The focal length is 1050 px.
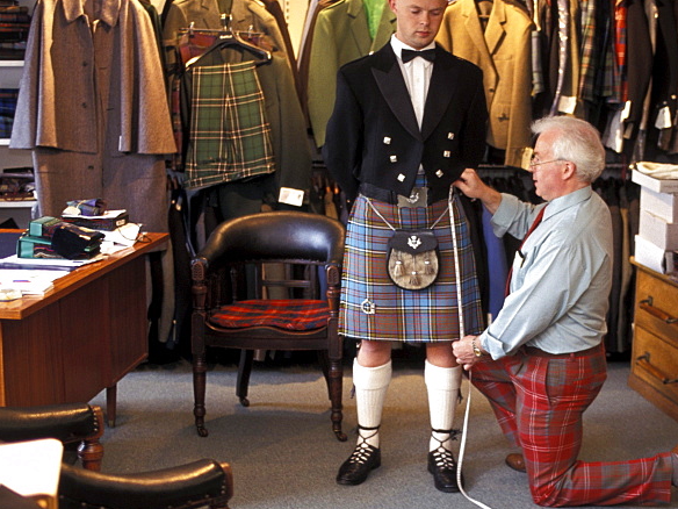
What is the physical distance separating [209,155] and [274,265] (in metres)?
0.63

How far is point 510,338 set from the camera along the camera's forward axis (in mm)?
3267

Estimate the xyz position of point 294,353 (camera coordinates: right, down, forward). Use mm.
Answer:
(-220, 494, 5242)

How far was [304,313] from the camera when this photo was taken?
14.1 feet

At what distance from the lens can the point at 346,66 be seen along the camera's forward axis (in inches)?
141

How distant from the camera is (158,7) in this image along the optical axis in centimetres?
535

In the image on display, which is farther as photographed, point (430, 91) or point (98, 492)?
point (430, 91)

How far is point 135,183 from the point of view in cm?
495

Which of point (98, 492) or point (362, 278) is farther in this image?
point (362, 278)

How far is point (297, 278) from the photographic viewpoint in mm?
5279

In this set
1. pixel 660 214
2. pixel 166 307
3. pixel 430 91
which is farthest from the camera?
pixel 166 307

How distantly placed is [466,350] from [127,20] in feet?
7.96

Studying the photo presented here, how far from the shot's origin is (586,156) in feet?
10.8

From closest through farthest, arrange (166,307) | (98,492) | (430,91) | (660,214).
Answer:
(98,492) < (430,91) < (660,214) < (166,307)

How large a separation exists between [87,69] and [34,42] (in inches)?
9.7

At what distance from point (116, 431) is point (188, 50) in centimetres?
183

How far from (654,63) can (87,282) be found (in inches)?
118

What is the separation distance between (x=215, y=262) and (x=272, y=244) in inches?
10.8

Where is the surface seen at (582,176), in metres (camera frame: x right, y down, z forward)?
(0.78, -0.25, 3.33)

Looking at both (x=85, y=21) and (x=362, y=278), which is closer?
(x=362, y=278)

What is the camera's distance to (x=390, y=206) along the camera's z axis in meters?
3.57

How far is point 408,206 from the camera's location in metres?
3.56

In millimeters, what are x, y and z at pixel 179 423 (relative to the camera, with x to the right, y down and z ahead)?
(-648, 689, 4331)
